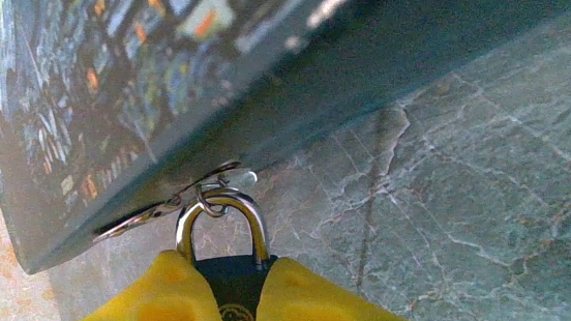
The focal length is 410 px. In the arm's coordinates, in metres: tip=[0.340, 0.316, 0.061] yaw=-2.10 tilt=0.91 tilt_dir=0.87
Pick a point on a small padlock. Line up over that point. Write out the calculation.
Small padlock: at (236, 278)
Spot straight below the gripper: (356, 223)
Offset right in the image: about 0.004 m
Offset up in the image: about 0.007 m (measured parallel to the ground, though from here the point appears below the landing spot)
Image right, in the arm's axes = (cos(yaw), sin(yaw)) = (cos(-2.10), sin(-2.10)) = (-0.505, -0.863)
Image up, in the arm's axes = (-sin(yaw), cos(yaw)) = (0.863, -0.505)
Move = offset right * image right + offset up * image up = 0.004 * (-0.505, -0.863) + 0.007 * (0.863, -0.505) = (0.004, -0.007) m
Target = tip + move = (0.340, 0.316) + (0.004, -0.007) = (0.344, 0.309) m
Distance to move = sqrt(0.004^2 + (-0.007)^2) = 0.008 m
Lined up already (within 0.02 m)? 0.008 < 0.02, so yes
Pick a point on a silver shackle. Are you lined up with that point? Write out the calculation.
Silver shackle: at (222, 196)
Spot straight below the gripper: (356, 223)
Offset right in the image: about -0.007 m
Offset up in the image: about 0.019 m
Image right, in the arm's axes = (cos(yaw), sin(yaw)) = (cos(-2.10), sin(-2.10)) = (-0.505, -0.863)
Image up, in the arm's axes = (-sin(yaw), cos(yaw)) = (0.863, -0.505)
Move = offset right * image right + offset up * image up = -0.007 * (-0.505, -0.863) + 0.019 * (0.863, -0.505) = (0.020, -0.004) m
Target = tip + move = (0.340, 0.316) + (0.020, -0.004) = (0.360, 0.312) m
Distance to move = sqrt(0.020^2 + (-0.004)^2) = 0.02040 m
Lined up (within 0.02 m)? 0.02040 >= 0.02, so no
